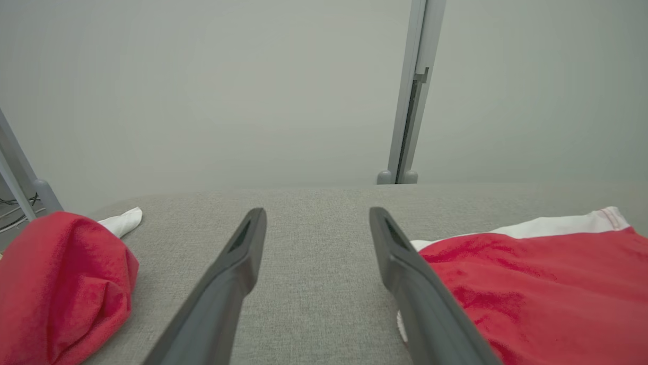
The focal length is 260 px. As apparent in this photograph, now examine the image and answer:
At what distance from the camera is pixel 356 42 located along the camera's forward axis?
0.584 m

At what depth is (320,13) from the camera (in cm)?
55.5

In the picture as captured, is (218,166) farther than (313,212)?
Yes

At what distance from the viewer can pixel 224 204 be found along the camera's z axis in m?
0.357

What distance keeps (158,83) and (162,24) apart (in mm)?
124

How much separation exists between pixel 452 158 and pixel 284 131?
46.7 centimetres

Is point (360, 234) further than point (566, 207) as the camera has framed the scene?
No

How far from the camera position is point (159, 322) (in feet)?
0.623

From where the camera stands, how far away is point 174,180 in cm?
71.6

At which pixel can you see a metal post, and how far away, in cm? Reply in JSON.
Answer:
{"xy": [410, 99], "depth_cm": 66.6}

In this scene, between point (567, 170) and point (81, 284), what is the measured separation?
108.8cm

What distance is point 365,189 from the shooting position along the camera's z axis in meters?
0.391

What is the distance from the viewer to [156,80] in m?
0.594

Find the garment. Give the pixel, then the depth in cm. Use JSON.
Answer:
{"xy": [556, 290], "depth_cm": 18.2}

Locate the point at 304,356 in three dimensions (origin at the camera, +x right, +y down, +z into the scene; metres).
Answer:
(-0.013, 0.117, 0.167)

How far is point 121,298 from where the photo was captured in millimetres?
177

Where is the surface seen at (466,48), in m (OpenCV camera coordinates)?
(0.326, -0.306, 0.599)

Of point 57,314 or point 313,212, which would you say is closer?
point 57,314

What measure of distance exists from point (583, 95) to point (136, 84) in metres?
1.105
